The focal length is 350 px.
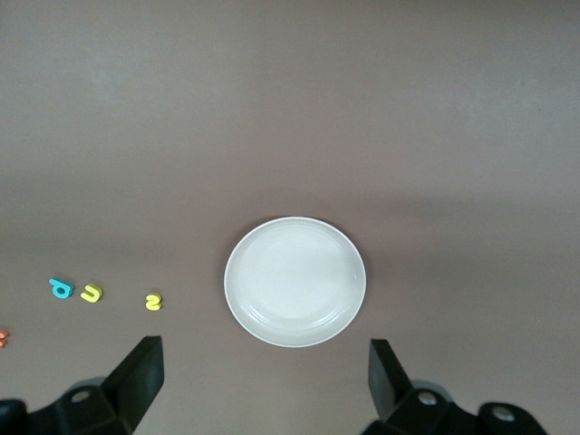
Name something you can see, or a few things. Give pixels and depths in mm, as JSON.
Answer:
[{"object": "empty beige plate", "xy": [294, 282], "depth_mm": 512}]

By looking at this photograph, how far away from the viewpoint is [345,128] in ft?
1.516

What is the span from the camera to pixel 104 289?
0.515 metres

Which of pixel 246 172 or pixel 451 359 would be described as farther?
pixel 451 359

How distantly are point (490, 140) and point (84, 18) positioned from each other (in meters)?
0.542

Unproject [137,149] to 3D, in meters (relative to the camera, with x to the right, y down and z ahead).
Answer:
(-0.207, -0.092, 0.466)

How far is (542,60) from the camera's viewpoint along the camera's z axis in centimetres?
44.4

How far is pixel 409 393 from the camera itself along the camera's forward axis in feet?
0.358

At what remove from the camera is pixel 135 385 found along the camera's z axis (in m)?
0.123

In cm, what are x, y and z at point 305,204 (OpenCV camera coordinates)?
(1.9, -2.0, 48.7)

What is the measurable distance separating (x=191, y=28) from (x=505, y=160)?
446mm

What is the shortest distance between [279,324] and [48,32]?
490 millimetres

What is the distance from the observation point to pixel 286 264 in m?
0.505

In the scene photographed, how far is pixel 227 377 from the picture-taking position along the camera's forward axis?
55.5 cm

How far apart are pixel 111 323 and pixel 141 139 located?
28.3 cm

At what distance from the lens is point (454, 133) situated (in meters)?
0.465

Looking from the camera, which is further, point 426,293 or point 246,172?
point 426,293

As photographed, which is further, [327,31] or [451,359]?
[451,359]
